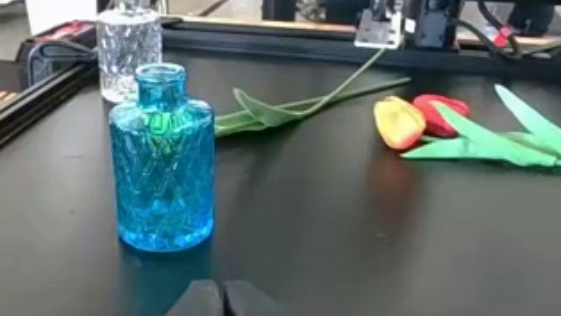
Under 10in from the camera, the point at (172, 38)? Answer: No
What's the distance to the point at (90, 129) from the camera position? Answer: About 20in from the camera.
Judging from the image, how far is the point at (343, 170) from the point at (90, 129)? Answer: 9in or so.
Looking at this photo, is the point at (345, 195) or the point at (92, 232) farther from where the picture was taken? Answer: The point at (345, 195), by depth.
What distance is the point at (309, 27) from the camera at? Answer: Maybe 32in.
